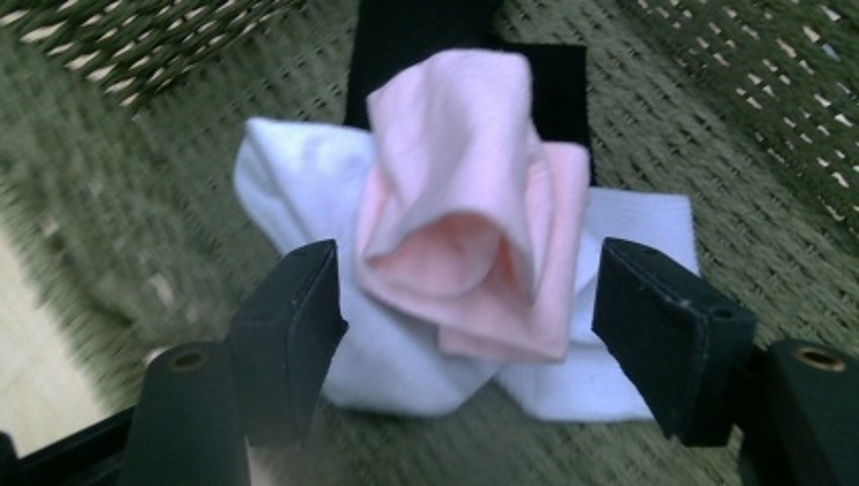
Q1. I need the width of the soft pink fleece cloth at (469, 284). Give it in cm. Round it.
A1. 8

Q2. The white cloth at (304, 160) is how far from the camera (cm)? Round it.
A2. 19

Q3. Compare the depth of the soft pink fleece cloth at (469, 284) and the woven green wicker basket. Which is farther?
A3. woven green wicker basket

